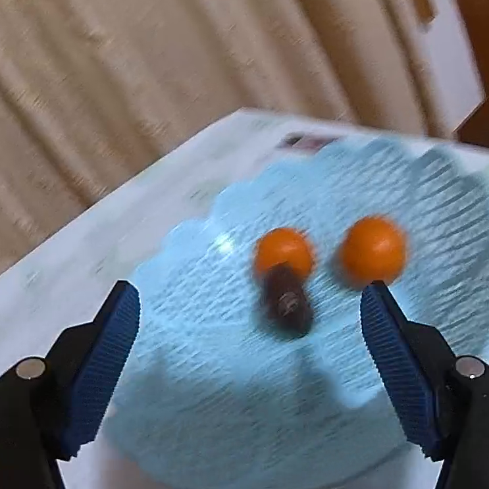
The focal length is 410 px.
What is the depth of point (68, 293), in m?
0.405
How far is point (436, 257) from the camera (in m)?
0.189
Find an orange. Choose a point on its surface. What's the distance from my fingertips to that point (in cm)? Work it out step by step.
Where the fingertips would meet: at (249, 296), depth ~ 12.9 cm
Orange: at (373, 251), depth ~ 19.7 cm
Ahead = object depth - fingertip depth = 19.7 - 12.9 = 6.8 cm
Right of the fingertips ~ 6.4 cm
Down from the fingertips ~ -0.3 cm
Straight-line distance = sqrt(ahead**2 + right**2 + down**2) = sqrt(6.8**2 + 6.4**2 + (-0.3)**2) = 9.3 cm
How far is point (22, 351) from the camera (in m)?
0.350
